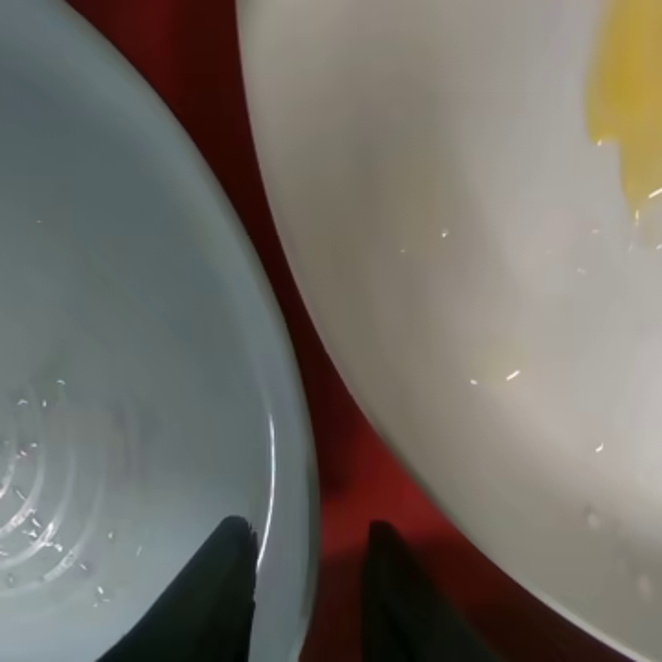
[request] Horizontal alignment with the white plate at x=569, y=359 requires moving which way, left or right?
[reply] That's right.
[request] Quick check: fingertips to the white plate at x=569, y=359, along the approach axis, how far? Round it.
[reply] About 1 centimetre along the axis.
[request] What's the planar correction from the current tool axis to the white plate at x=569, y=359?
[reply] The gripper should go 0.041 m to the right and 0.029 m up.
